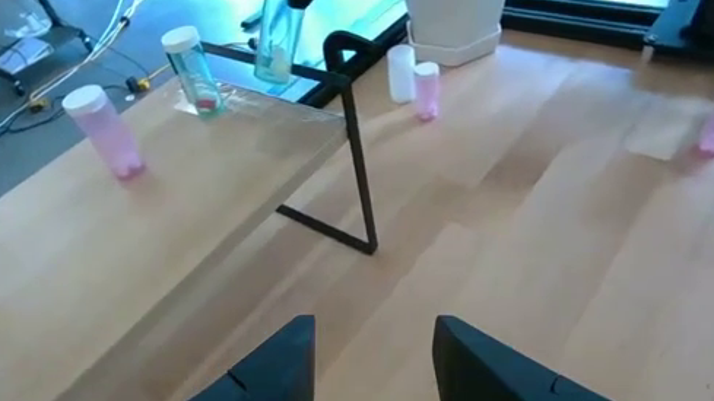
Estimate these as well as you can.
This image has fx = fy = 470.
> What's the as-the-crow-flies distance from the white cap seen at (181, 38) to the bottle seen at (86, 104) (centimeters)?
Approximately 8.4 cm.
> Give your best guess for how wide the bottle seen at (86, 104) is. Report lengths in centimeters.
About 2.6 cm across.
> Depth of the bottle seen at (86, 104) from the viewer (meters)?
It's roughly 0.302 m from the lens.
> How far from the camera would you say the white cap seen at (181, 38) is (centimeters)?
I'd estimate 33.5 cm.
